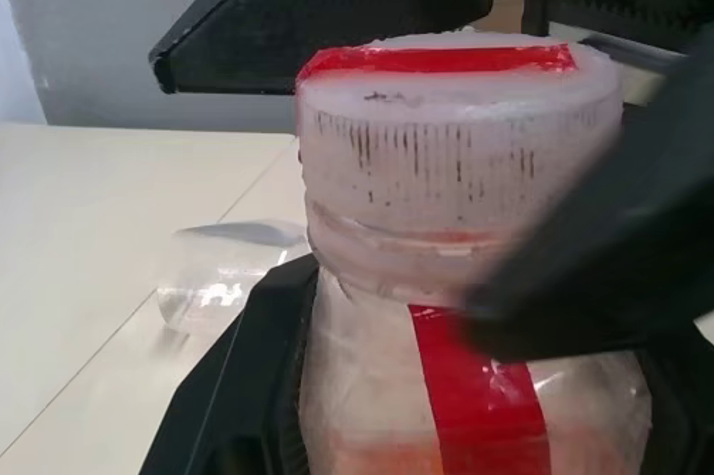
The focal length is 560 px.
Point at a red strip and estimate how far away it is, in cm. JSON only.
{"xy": [490, 427], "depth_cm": 6.0}
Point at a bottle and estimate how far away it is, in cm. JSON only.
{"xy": [440, 141], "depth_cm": 5.6}
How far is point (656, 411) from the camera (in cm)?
6.3
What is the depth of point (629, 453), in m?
0.06
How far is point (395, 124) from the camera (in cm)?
5.6
